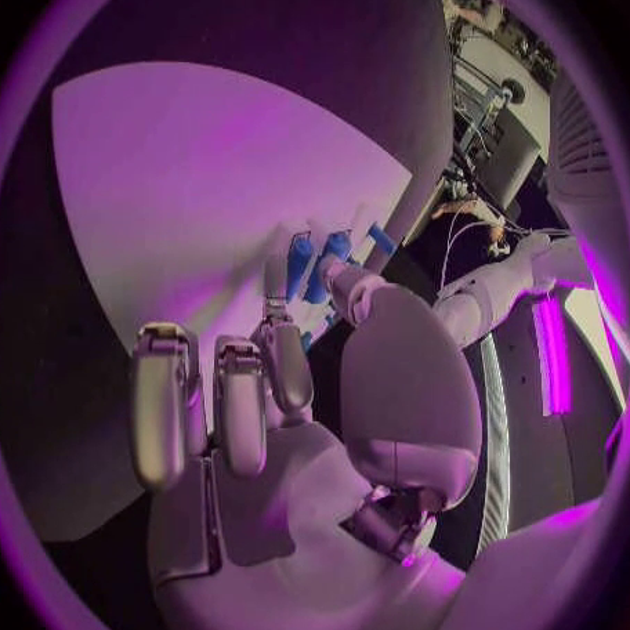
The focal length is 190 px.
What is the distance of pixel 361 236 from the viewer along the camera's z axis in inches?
9.60

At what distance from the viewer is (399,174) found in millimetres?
227

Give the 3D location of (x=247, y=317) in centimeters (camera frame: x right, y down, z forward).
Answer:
(-6.0, 0.1, 15.9)

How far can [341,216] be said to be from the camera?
0.18 meters

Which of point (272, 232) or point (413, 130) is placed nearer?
point (272, 232)

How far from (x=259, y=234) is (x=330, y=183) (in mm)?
68

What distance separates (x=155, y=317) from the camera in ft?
0.27

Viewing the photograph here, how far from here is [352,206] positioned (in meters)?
0.18

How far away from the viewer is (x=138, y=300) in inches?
2.65

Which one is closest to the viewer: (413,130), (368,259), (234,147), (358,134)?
(234,147)

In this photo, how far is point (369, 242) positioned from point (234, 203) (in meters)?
0.26

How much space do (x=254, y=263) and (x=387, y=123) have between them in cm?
16.1

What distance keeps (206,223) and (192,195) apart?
0.049ft

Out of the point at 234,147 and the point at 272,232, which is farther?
the point at 272,232

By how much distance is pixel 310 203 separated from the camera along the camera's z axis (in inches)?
5.19

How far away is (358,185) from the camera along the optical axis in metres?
0.17

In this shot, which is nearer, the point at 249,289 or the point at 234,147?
the point at 234,147

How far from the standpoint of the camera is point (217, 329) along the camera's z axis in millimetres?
134

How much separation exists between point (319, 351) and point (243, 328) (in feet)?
1.57

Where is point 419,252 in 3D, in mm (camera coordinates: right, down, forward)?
(1413, -679, 2248)

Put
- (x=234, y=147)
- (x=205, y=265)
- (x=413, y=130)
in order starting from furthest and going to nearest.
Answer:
(x=413, y=130) → (x=205, y=265) → (x=234, y=147)

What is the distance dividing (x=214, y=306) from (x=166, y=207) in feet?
0.22

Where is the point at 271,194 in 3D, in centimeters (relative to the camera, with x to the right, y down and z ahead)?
(-2.5, -5.8, 10.0)
